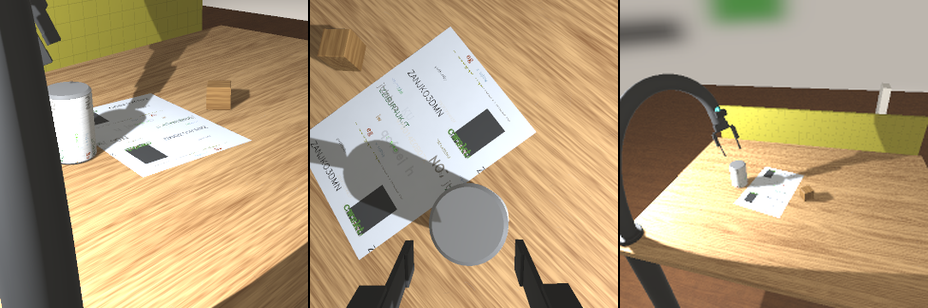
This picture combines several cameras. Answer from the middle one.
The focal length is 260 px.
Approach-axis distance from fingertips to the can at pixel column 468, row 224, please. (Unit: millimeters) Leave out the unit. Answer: 57
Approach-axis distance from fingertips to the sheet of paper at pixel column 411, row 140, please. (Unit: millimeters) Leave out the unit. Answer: 212
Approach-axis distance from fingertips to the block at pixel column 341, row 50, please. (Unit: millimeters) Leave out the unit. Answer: 228
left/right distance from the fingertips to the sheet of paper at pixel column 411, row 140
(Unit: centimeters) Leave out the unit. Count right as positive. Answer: -7.6
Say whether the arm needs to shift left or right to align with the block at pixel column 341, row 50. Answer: left
